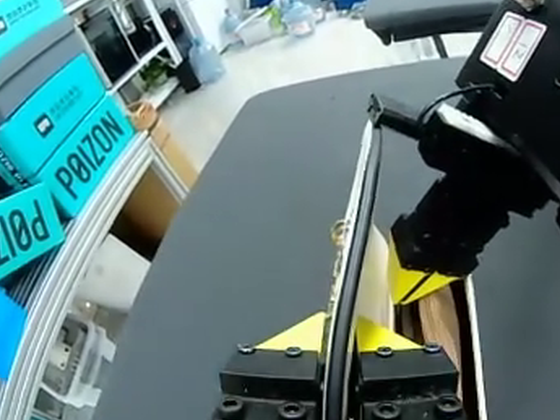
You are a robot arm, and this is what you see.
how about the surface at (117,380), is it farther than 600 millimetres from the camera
no

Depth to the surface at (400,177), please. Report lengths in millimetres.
I'd say 418 millimetres.

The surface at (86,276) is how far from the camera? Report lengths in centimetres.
The camera is 108.7 centimetres from the surface at (86,276).

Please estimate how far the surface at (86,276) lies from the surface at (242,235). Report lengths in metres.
approx 0.928 metres

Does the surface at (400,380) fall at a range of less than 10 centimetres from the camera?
yes

